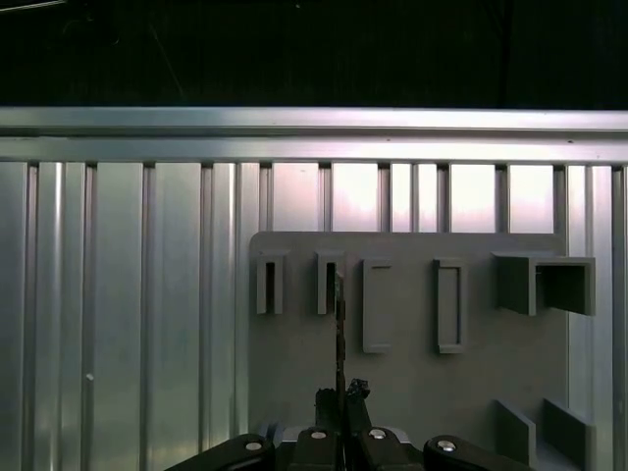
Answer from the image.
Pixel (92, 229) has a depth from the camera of 261 mm.
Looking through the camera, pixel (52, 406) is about 258 mm away.
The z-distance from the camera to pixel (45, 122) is 259 mm.
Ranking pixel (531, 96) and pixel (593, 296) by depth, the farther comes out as pixel (531, 96).
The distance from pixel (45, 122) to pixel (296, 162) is 171 mm.
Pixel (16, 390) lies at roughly 258 mm from the camera.
